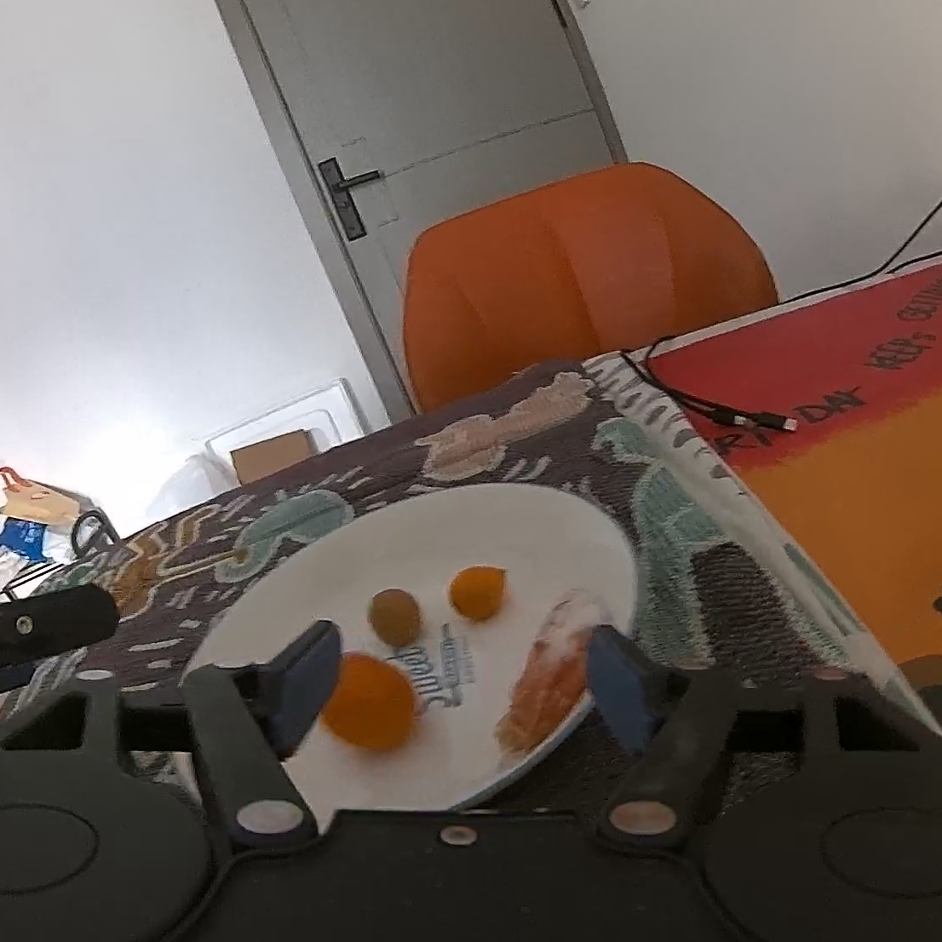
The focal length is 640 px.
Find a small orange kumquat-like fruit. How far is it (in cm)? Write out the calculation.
Location: (478, 591)
Opposite edges: (448, 594), (506, 594)
Size in pixels = 506 - 448 = 58 px
Actual size ≈ 2.6 cm
Depth = focal length · actual size / size in pixels = 640 · 2.6 / 58 = 28.7 cm
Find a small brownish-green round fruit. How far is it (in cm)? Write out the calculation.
Location: (395, 615)
Opposite edges: (395, 588), (395, 649)
Size in pixels = 649 - 588 = 61 px
Actual size ≈ 2.9 cm
Depth = focal length · actual size / size in pixels = 640 · 2.9 / 61 = 30.4 cm
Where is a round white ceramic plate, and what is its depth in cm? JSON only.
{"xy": [553, 517], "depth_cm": 29.1}
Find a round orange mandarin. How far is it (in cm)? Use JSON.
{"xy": [370, 700], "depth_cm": 22.4}
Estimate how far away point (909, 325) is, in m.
0.403
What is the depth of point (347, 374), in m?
1.774
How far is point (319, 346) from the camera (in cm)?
173.6
